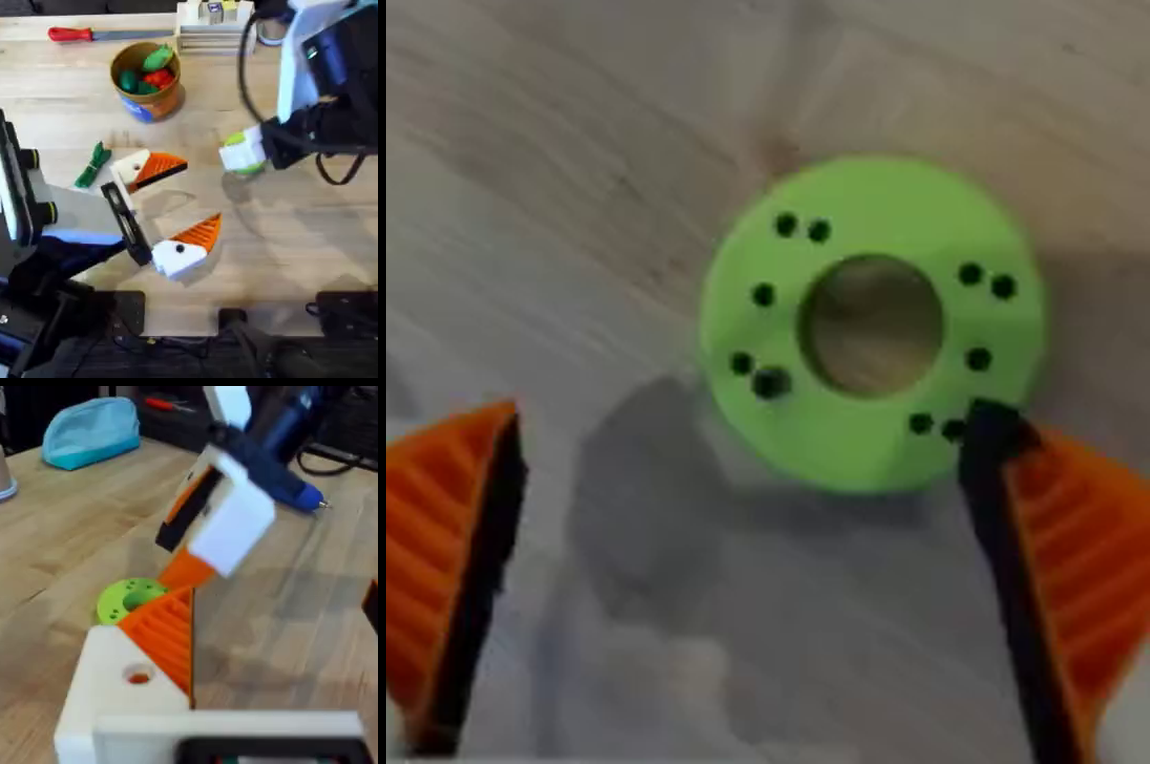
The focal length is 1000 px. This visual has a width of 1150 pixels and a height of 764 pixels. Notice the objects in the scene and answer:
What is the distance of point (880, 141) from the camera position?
272 mm

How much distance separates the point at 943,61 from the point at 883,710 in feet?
0.58

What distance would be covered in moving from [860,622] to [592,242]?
0.13 meters

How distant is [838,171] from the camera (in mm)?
256

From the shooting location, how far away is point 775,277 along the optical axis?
25.8 centimetres

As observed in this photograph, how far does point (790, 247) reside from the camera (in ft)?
0.84

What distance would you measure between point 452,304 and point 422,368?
0.069 feet

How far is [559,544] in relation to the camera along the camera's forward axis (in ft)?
0.95

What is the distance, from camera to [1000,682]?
0.28 metres

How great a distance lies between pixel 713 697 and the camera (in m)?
0.29

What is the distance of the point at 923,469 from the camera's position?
0.26m

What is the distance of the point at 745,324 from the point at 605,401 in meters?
0.05

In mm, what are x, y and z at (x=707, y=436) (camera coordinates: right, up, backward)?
(-17, -16, -283)

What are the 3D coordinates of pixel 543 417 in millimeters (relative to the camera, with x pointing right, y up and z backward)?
(-66, -10, -289)

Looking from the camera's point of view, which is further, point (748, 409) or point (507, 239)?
point (507, 239)

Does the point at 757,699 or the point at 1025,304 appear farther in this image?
the point at 757,699

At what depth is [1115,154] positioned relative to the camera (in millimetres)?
264

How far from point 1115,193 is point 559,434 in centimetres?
16.5

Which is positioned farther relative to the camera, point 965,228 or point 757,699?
point 757,699

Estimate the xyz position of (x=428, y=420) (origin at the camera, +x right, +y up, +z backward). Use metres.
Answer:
(-0.101, -0.011, -0.294)
